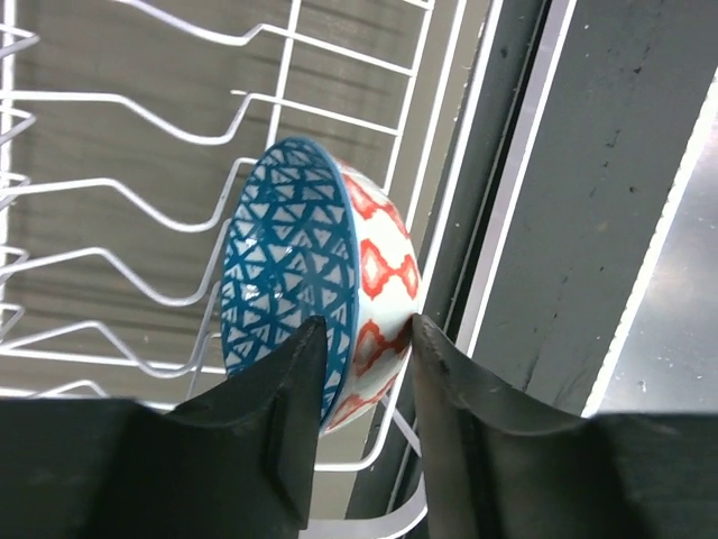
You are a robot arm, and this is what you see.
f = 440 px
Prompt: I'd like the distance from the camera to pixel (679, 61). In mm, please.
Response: 265 mm

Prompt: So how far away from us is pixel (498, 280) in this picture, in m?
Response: 0.277 m

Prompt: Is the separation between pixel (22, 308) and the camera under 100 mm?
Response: no

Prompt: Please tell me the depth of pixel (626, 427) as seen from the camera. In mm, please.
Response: 33 mm

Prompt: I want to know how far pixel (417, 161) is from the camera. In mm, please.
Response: 249 mm

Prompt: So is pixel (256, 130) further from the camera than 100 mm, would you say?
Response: yes

